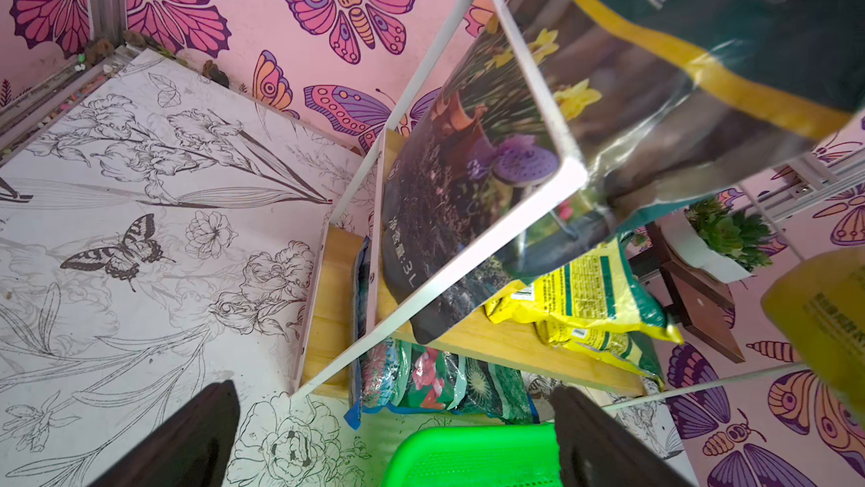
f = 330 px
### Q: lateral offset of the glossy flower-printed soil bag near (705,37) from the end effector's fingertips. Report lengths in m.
right 0.115 m

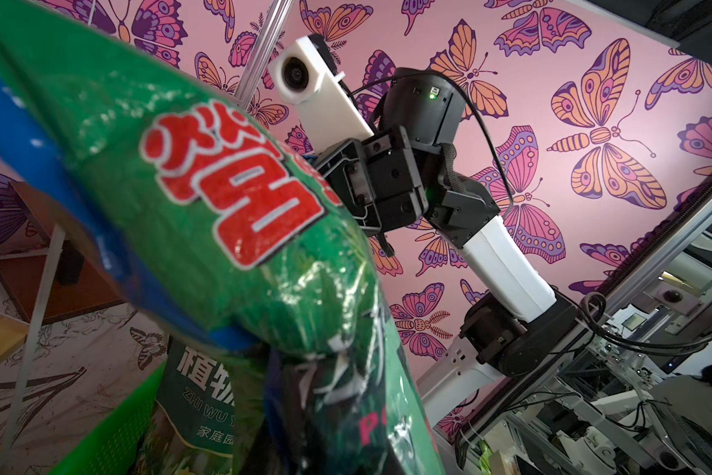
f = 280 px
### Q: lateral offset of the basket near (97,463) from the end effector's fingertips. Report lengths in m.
left 0.252 m

